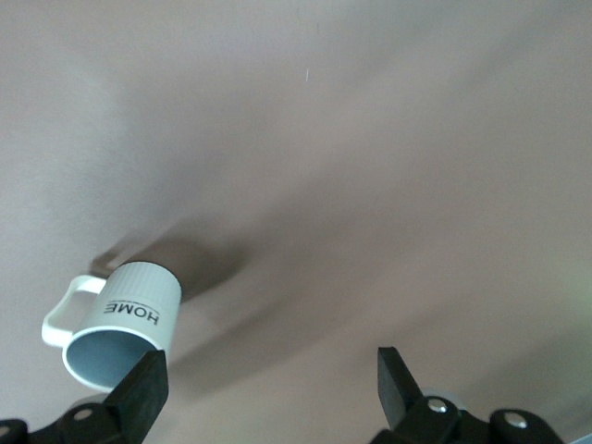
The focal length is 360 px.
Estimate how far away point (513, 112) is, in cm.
32.7
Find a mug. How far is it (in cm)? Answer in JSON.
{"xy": [130, 319], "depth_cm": 26.0}
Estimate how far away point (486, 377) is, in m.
0.516
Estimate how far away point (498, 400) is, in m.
0.546
